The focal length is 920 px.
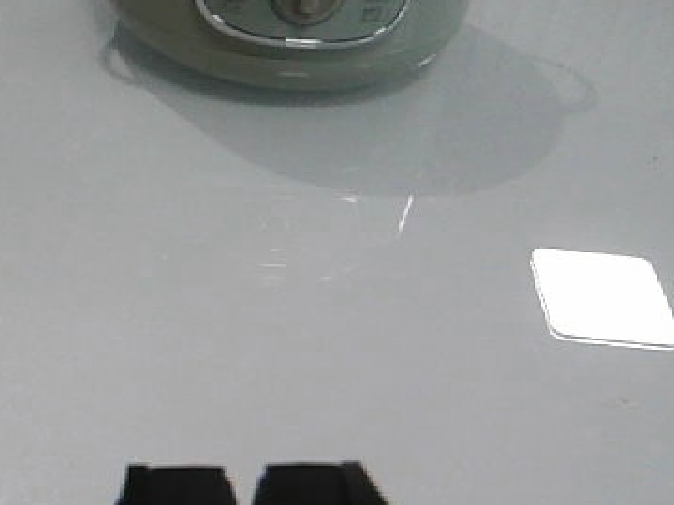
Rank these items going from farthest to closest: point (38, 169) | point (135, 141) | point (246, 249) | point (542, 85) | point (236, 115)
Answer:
point (542, 85) → point (236, 115) → point (135, 141) → point (38, 169) → point (246, 249)

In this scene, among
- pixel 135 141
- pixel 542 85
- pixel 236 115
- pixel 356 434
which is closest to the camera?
pixel 356 434

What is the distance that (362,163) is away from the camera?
1.769ft

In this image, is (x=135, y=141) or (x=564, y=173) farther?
(x=564, y=173)

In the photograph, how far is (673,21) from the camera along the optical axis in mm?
763

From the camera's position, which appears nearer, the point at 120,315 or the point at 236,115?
the point at 120,315

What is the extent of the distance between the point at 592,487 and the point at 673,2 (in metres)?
0.532

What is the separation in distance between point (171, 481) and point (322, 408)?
0.276 metres

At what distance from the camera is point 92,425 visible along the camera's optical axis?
360 millimetres

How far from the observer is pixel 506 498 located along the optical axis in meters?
0.367

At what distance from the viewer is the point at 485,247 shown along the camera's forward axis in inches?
19.35

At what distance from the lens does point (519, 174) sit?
21.87 inches

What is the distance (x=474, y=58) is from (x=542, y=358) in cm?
29.9

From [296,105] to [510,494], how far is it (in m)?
0.297

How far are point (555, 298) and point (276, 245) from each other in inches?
5.47

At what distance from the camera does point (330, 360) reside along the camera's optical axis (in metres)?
0.405

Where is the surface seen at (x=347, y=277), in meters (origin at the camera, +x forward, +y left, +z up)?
(0.452, -0.005, -0.012)

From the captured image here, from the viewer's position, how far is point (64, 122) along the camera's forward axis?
528 millimetres

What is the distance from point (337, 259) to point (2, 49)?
0.281 meters

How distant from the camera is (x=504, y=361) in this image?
1.393 feet

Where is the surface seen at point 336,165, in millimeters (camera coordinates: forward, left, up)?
(533, 1, 50)

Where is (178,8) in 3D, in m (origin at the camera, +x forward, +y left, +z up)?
(0.534, 0.092, 0.142)
